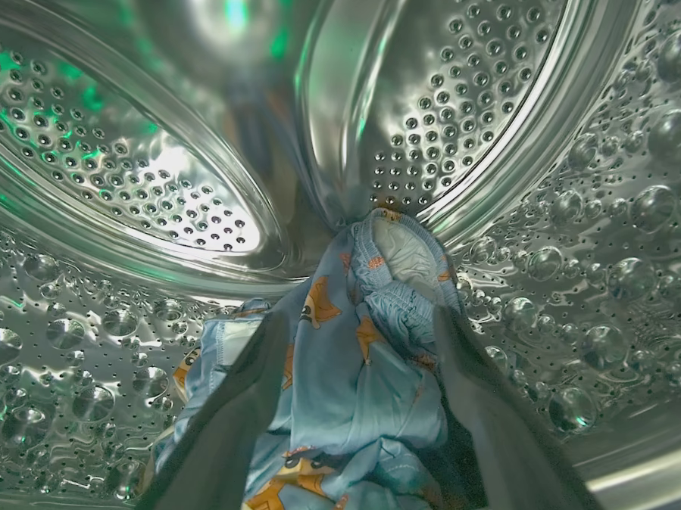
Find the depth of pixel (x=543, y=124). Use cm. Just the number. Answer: 25.3
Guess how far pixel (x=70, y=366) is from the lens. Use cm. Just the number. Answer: 24.8
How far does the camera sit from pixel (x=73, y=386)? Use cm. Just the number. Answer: 24.1
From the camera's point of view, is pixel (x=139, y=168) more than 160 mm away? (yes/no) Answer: Yes.
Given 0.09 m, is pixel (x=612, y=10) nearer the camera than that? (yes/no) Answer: No.
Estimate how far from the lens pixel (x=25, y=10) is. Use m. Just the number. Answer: 0.219
